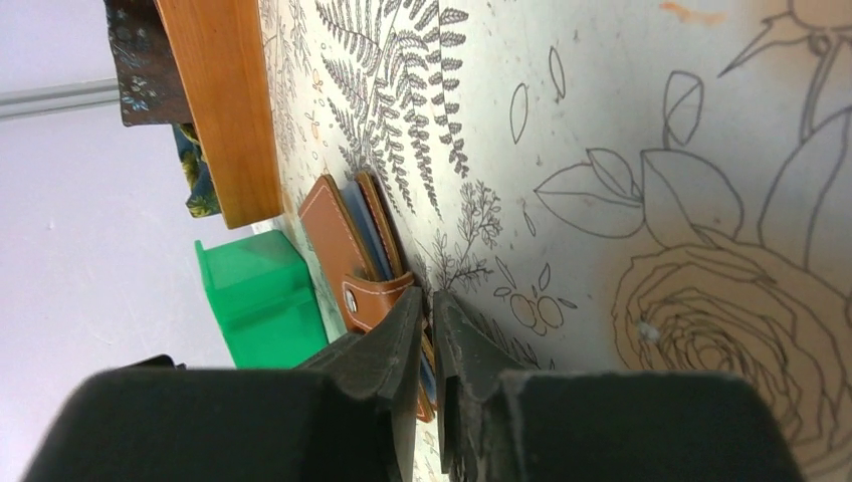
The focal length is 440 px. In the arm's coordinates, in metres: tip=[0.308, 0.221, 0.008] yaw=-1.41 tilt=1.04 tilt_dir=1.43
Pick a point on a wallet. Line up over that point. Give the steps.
Wallet: at (368, 293)
Going straight down, the gripper lands at: (428, 298)
Error right in the picture ≈ -0.020 m
Error up in the picture ≈ -0.007 m
Picture right, in the arm's axes = (cos(yaw), sin(yaw)) = (cos(-1.41), sin(-1.41)) = (0.160, -0.987)
Picture up, in the arm's axes = (-sin(yaw), cos(yaw)) = (0.987, 0.160)
Move = error right × picture right + error up × picture up = -0.020 × (0.160, -0.987) + (-0.007) × (0.987, 0.160) = (-0.010, 0.019) m
New position = tip + move = (0.308, 0.221) + (-0.010, 0.019) = (0.298, 0.240) m
Distance to move = √((-0.010)² + 0.019²) = 0.021 m
Lined up before the move (within 0.02 m)? 0.021 ≥ 0.02, so no
